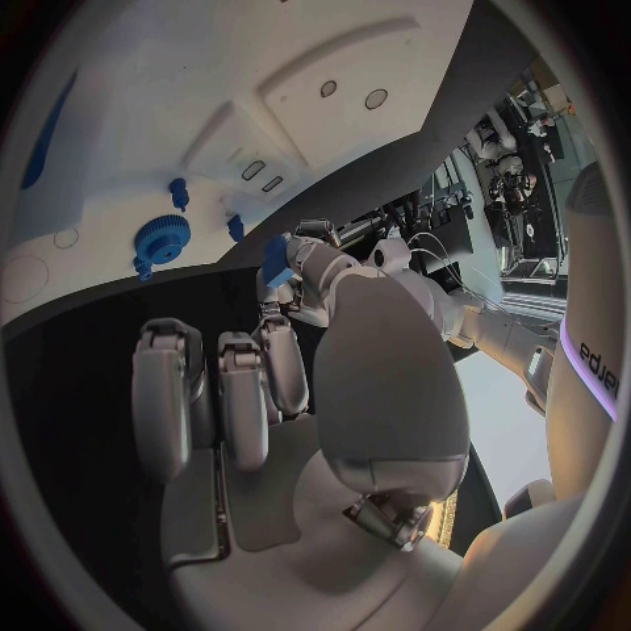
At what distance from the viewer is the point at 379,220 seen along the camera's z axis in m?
1.40

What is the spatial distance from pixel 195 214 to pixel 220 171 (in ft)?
0.22

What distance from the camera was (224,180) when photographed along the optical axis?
0.13 metres

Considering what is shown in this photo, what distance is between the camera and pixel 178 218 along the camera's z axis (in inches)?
5.30

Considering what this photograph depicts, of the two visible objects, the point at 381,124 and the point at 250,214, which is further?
the point at 250,214

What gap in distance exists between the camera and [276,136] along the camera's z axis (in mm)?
114

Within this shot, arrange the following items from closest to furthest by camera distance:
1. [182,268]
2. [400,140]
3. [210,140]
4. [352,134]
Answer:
1. [210,140]
2. [352,134]
3. [400,140]
4. [182,268]

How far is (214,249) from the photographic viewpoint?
25.9cm

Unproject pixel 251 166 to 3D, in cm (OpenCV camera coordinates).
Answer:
(-5.1, -10.4, 12.8)

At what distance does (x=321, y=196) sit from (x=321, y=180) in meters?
0.06

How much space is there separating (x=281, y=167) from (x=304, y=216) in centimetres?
19.3

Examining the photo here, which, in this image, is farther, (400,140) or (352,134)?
(400,140)

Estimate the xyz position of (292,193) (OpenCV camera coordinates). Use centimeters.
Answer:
(-2.6, -13.7, 22.6)

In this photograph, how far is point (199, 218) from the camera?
0.537ft

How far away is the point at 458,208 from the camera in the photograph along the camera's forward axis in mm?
934

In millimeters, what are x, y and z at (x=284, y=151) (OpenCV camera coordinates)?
(-24, -119, 134)

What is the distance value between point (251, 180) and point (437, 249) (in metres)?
1.38

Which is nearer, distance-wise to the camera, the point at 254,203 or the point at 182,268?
the point at 254,203

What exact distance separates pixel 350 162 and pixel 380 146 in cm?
4.4

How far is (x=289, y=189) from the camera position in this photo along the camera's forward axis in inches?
8.32

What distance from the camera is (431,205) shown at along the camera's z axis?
98.8cm

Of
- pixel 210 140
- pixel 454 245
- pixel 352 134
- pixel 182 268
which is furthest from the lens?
pixel 454 245

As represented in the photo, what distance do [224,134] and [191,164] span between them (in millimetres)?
29
